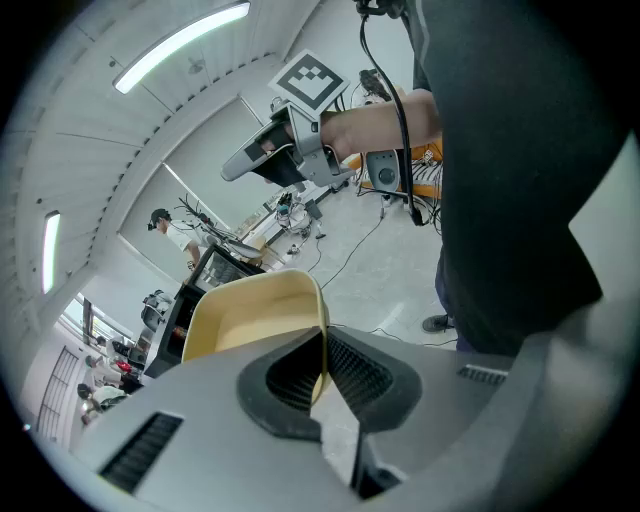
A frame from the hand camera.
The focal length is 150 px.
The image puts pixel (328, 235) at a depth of 2.08 metres.
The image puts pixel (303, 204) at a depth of 2.32 metres.
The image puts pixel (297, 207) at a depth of 2.24 metres.
